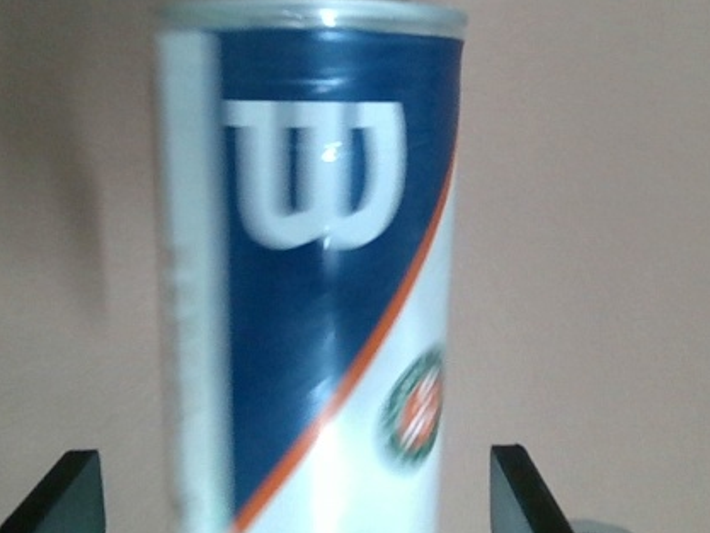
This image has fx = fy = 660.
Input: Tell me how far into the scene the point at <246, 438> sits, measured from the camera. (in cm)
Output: approx. 13.5cm
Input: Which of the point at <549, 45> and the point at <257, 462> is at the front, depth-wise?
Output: the point at <257, 462>
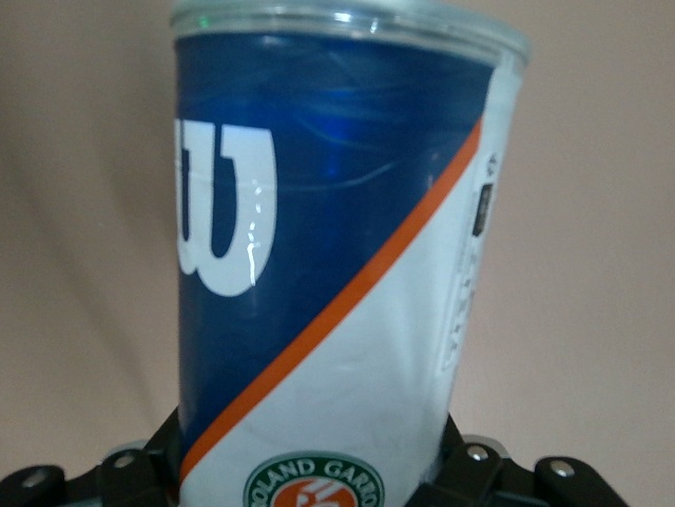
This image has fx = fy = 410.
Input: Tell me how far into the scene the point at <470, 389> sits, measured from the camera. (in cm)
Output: approx. 23.2cm
